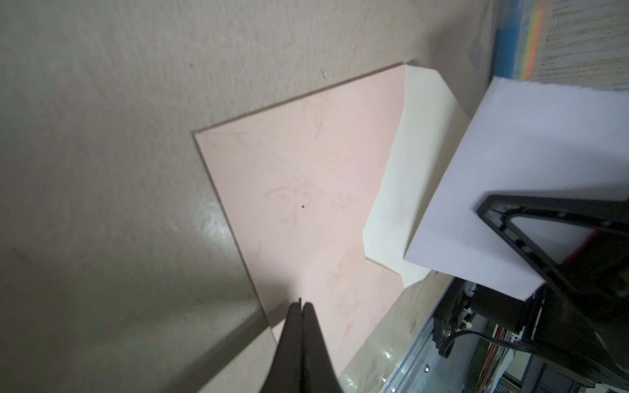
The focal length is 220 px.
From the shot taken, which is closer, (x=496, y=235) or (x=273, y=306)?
(x=273, y=306)

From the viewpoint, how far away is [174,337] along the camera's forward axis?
0.072 m

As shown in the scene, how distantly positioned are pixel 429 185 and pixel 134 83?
7.06 inches

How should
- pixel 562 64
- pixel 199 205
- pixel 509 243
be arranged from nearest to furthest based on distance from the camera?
pixel 199 205 → pixel 509 243 → pixel 562 64

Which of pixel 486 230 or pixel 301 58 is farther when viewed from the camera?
pixel 486 230

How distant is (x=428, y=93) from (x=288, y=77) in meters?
0.106

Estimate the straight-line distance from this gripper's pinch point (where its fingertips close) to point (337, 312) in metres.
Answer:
0.043

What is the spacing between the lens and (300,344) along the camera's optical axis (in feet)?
0.236

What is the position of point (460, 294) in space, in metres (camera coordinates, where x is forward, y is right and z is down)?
(0.292, 0.211, 0.131)

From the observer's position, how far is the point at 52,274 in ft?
0.166

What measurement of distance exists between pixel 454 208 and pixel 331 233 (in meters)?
0.092

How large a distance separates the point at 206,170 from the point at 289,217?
0.120 feet

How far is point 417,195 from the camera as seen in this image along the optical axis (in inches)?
6.24

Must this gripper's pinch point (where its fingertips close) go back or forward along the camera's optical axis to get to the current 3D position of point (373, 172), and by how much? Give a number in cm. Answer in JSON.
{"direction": "forward", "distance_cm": 2.6}

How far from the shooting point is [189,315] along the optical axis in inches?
2.90

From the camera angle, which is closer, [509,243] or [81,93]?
[81,93]

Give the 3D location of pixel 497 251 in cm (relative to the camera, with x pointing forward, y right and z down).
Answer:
(14.5, 12.9, 3.8)

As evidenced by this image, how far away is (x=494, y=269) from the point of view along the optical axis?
151mm

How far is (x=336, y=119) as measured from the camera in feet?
0.311

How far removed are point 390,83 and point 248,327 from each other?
4.98 inches

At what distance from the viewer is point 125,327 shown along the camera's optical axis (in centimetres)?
6.2

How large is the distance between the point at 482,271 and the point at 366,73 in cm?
15.2

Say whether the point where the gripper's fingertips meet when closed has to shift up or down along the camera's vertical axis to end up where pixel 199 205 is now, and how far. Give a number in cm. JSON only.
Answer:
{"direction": "up", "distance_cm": 4.6}

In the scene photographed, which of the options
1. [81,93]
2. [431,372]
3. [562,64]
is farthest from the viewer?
[562,64]

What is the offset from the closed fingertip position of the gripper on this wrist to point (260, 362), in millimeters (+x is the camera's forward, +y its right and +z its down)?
(5, -18, 22)

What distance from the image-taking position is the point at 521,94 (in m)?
0.111

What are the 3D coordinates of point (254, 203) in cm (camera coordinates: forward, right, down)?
(7.9, -1.7, 0.5)
